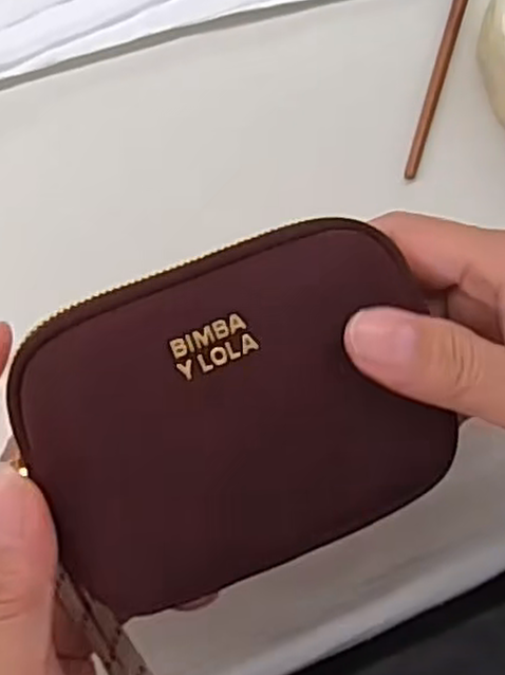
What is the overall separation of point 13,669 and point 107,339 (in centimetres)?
8.1

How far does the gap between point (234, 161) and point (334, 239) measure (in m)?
0.13

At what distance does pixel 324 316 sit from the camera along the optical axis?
0.20 meters

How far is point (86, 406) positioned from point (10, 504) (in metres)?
0.03

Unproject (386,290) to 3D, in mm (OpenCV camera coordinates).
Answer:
(37, -13, 206)

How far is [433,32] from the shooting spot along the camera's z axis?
0.31 metres

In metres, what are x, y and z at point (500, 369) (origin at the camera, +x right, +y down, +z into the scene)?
(0.063, 0.008, 0.192)

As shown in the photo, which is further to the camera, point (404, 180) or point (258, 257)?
point (404, 180)

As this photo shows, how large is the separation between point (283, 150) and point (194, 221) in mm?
50

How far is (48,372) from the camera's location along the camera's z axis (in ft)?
0.68

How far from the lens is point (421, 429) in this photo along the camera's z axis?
0.21m

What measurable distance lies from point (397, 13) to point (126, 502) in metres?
0.23

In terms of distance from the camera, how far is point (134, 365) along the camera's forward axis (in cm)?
20.3

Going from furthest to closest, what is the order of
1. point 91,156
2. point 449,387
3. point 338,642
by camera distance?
point 91,156 → point 338,642 → point 449,387

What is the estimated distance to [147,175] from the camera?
13.03 inches

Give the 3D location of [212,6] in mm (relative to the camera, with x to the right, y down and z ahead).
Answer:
(-17, -141, 308)

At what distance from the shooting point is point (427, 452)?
0.21m

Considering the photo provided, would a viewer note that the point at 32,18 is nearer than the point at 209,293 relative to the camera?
No

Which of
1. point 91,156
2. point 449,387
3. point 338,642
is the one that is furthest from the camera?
point 91,156

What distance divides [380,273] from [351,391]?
0.109ft

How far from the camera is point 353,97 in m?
0.31

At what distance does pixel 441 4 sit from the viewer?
307mm
